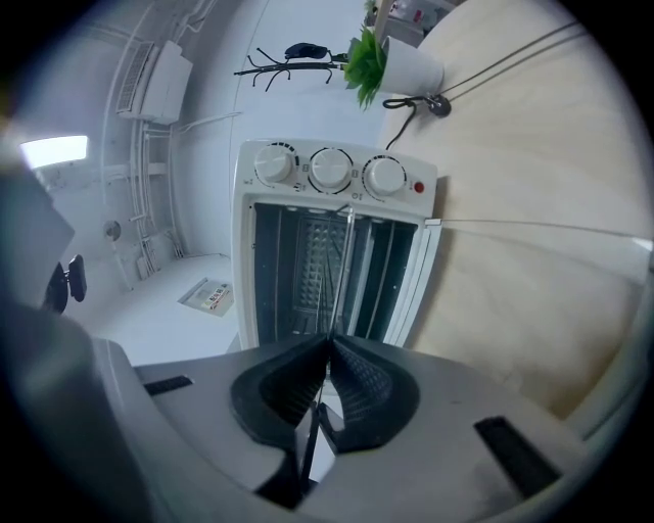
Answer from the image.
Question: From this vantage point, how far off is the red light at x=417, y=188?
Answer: Approx. 6.3 in.

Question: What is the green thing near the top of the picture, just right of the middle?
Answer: It is a leafy green plant in a white pot.

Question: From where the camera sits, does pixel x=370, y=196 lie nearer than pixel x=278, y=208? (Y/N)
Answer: Y.

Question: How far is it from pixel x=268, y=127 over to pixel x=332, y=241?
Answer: Approx. 65.5 in.

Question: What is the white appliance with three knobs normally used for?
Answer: Baking or toasting food

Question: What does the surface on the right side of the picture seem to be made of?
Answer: It seems to be made of pale wood or a wood-look laminate.

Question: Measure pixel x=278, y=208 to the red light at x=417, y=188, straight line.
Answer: Approx. 7.7 in.

